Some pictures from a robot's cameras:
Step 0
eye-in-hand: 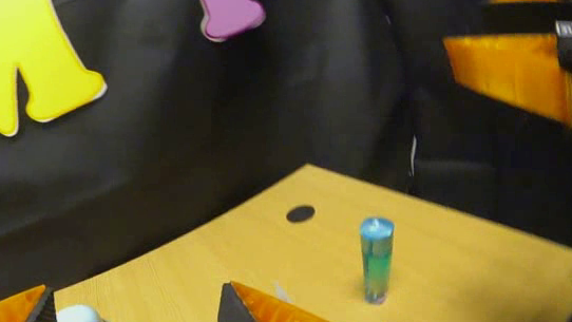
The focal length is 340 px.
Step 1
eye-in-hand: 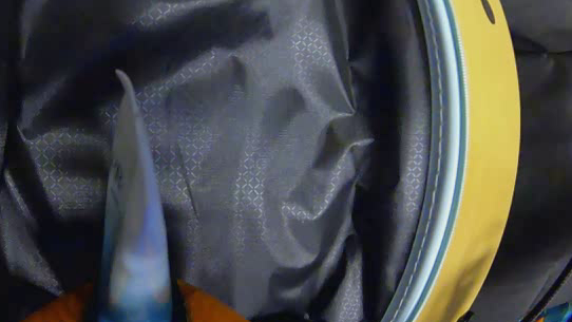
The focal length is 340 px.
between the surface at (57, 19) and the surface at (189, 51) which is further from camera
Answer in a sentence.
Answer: Between the surface at (57, 19) and the surface at (189, 51), the greater distance from the camera belongs to the surface at (189, 51).
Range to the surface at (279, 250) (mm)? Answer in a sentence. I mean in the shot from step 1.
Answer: The depth at the surface at (279, 250) is 194 mm.
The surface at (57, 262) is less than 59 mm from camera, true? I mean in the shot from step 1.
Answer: no
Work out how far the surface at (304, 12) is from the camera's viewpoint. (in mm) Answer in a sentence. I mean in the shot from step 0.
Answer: The distance from the camera to the surface at (304, 12) is 703 mm.
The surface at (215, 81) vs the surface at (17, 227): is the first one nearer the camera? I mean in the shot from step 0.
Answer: no
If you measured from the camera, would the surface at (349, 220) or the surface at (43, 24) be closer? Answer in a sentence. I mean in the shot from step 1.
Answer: When the surface at (349, 220) and the surface at (43, 24) are compared by distance to the camera, the closer is the surface at (43, 24).
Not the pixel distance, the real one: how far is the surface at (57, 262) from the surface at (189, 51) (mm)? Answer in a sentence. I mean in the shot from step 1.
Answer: The 3D distance between the surface at (57, 262) and the surface at (189, 51) comes to 133 mm.
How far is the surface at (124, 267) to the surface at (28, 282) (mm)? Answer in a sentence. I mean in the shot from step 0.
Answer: distance from the surface at (124, 267) to the surface at (28, 282) is roughly 255 mm
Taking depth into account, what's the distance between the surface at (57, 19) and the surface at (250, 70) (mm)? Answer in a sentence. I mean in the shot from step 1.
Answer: The real-world distance between the surface at (57, 19) and the surface at (250, 70) is approximately 102 mm.
